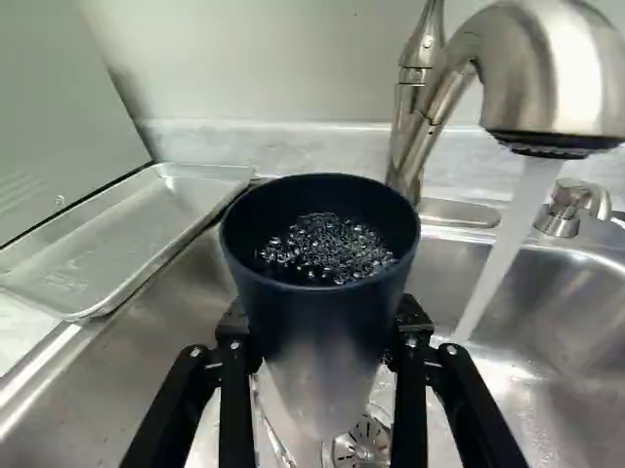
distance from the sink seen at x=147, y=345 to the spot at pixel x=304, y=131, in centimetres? Best guess: 37.1 cm.
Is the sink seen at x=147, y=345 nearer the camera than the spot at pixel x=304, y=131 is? yes
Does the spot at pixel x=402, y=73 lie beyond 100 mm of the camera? yes
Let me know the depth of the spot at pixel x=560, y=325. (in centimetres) That's 29.9 cm.
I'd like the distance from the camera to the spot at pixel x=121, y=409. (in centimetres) Roughly 23.2 cm from the viewpoint.
